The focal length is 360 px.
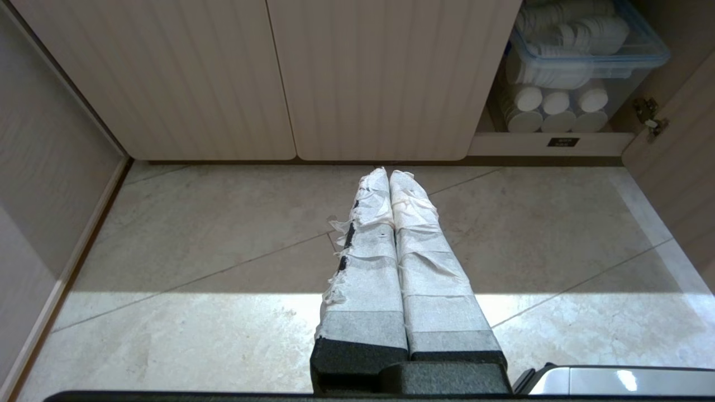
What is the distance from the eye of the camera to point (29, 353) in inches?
27.78

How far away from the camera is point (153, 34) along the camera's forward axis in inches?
25.69

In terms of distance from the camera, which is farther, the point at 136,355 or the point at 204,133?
the point at 204,133

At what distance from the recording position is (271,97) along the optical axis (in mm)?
771

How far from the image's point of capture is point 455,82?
740 mm

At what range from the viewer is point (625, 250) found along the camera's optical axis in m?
0.842

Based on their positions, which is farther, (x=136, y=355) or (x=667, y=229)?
(x=667, y=229)

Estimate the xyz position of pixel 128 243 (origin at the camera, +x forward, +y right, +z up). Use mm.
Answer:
(858, -545, -84)

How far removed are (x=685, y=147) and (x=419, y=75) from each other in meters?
0.583

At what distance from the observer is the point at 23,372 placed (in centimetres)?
69.0

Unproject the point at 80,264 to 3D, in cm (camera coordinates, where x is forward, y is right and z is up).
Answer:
(81.9, -63.2, -12.9)

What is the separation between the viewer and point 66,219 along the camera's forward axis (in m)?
0.795

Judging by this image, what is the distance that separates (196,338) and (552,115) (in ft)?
3.136

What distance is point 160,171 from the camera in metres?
0.994

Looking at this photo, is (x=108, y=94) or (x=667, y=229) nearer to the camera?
(x=108, y=94)

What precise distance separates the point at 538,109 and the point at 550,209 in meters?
0.250

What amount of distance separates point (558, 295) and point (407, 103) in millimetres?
528

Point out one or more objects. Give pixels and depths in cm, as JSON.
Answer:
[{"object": "bin", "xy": [580, 50], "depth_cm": 81.9}]
